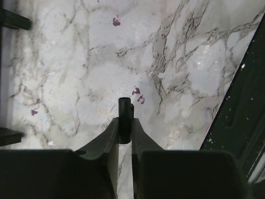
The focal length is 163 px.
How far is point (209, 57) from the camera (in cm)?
17.1
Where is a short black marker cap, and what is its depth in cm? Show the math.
Pixel: (124, 108)
Edges: (125, 144), (126, 97)
Span in the image = √((126 − 125)² + (144 − 97)²) = 47 px
Real span ≈ 4.0 cm
Depth = focal length × real span ÷ span in the image = 163 × 4.0 ÷ 47 = 13.9 cm
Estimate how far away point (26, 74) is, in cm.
20.0
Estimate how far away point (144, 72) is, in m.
0.182
